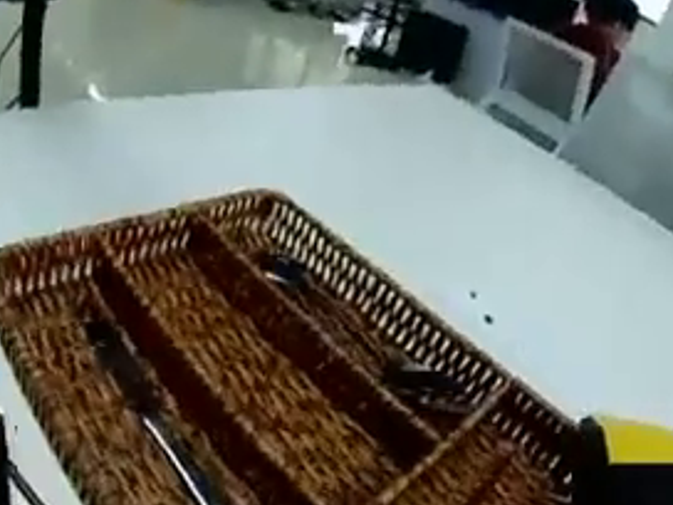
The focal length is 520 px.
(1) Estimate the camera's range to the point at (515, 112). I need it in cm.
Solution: 197.6
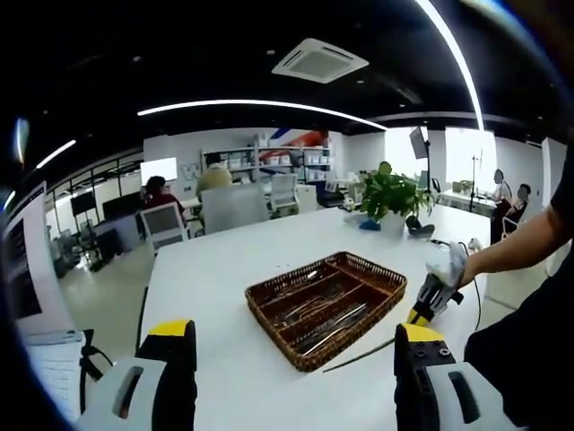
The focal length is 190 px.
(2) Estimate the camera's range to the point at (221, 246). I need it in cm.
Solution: 86.6
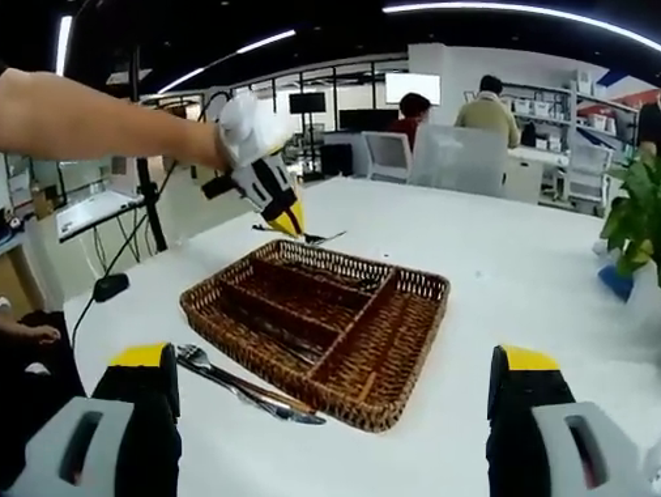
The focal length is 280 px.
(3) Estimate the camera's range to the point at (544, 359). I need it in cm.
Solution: 7.8
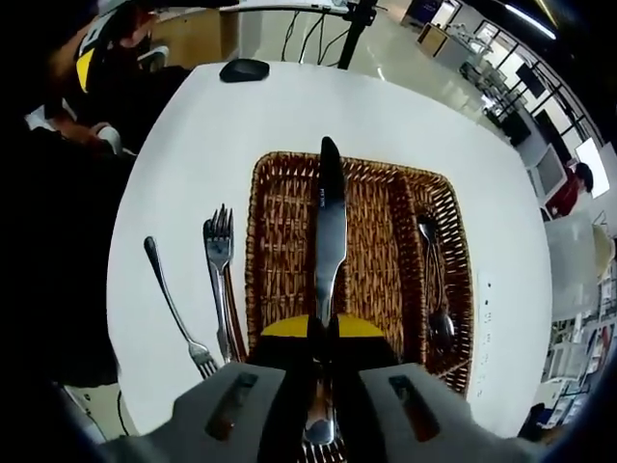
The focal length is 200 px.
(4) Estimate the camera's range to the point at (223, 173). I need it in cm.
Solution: 23.4
